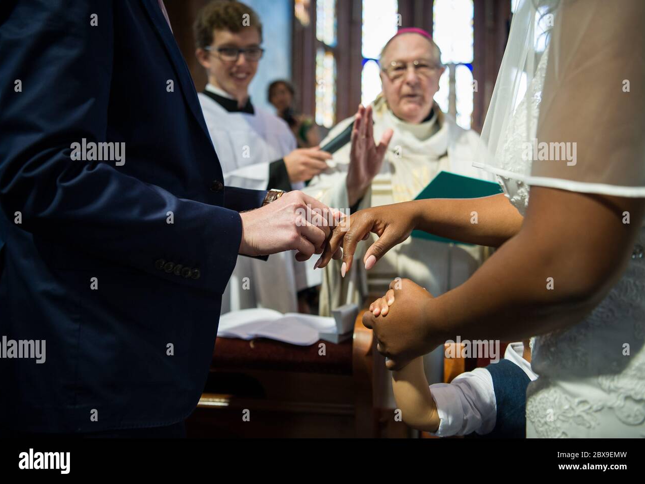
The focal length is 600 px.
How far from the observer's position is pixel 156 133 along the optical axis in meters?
1.26

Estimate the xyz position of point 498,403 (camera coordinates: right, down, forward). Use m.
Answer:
(0.41, 0.38, 1.40)

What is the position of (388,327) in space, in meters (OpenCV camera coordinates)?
(0.13, 0.17, 1.18)

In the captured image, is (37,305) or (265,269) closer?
(37,305)

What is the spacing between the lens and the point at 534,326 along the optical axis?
1031mm

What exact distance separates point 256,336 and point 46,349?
117 cm

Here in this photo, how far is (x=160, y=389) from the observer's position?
126 cm

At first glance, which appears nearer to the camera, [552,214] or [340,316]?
[552,214]

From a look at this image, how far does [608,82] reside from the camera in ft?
2.91

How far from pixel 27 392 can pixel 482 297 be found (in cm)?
93

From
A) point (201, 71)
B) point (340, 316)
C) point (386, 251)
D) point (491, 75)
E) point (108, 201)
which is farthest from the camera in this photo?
point (491, 75)

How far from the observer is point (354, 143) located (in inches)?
109

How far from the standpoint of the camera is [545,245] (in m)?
0.94

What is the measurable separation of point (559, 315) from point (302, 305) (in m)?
2.83

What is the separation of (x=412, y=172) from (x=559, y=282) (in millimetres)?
2453

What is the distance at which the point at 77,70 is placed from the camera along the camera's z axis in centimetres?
110

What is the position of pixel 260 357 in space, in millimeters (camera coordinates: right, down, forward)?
(-238, 444, 2291)

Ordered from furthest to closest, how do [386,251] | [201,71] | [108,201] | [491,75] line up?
[491,75] > [201,71] > [386,251] > [108,201]

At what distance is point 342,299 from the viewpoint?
3100mm

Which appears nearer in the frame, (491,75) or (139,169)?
(139,169)

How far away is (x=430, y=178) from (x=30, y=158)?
253 centimetres

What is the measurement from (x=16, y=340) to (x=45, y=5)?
2.14ft

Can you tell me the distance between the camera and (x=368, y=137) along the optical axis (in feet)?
9.09
